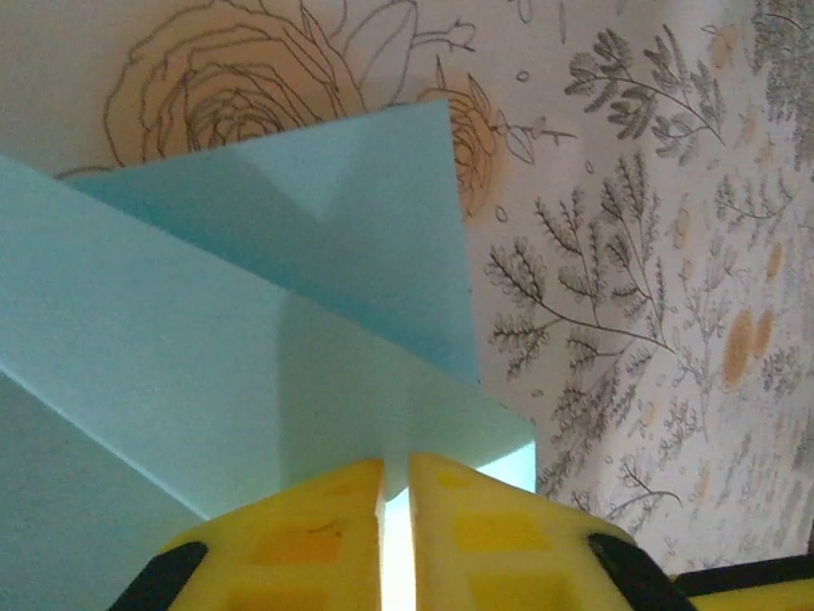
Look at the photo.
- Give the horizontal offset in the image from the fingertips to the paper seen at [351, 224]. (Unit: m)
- left by 0.008 m
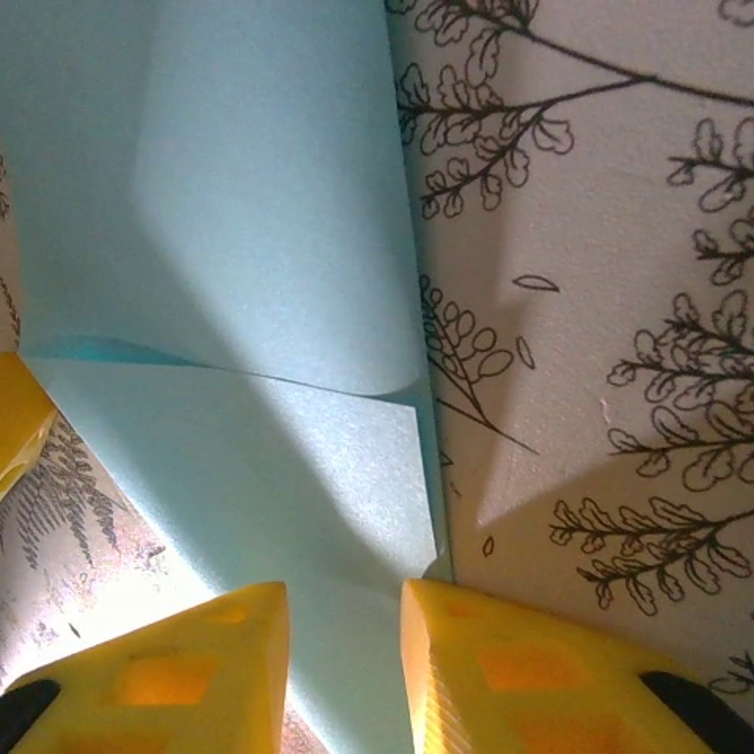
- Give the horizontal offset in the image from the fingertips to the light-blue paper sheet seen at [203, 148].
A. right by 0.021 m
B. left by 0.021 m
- B.
